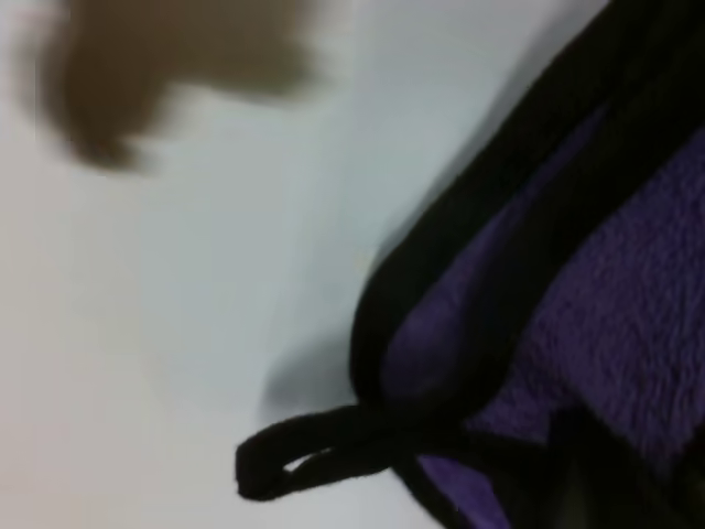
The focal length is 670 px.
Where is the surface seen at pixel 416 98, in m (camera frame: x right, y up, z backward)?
(0.013, 0.032, -0.125)

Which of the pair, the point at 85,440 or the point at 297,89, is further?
the point at 85,440

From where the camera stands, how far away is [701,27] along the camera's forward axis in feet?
0.373

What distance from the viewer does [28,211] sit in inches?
5.63

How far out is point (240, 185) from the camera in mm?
135

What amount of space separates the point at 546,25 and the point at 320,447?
0.299ft

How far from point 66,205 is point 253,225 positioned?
40mm

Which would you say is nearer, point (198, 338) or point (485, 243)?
point (485, 243)

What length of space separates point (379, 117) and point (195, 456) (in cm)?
8.9

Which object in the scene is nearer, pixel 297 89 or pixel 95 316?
pixel 297 89

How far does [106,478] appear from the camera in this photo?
0.163 meters

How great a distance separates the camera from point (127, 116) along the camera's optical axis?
0.133 m

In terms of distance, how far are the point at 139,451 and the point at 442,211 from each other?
9.1 cm

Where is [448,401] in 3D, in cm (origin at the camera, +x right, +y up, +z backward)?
(2.0, -2.6, -13.0)

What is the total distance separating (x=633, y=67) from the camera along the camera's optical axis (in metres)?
0.117

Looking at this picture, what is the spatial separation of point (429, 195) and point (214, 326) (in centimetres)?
5.5

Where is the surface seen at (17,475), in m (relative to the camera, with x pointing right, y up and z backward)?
(-0.081, -0.050, -0.166)

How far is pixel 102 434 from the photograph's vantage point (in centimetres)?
15.9

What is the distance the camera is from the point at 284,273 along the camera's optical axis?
5.52 inches

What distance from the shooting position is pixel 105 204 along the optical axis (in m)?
0.140

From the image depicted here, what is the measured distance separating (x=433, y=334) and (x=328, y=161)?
0.040 m
